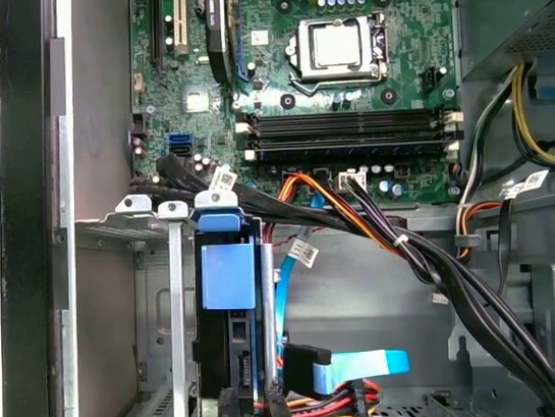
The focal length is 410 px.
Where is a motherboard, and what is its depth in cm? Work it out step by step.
Position in the image: (334, 90)
Endpoints: (132, 101), (457, 101)
Span in the image = 457 - 132 = 325 px
Physical span ≈ 24.2 cm
Depth = focal length · physical span / span in the image = 410 · 24.2 / 325 = 30.5 cm
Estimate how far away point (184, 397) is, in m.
0.166
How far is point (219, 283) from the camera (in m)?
0.162
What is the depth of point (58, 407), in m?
0.153
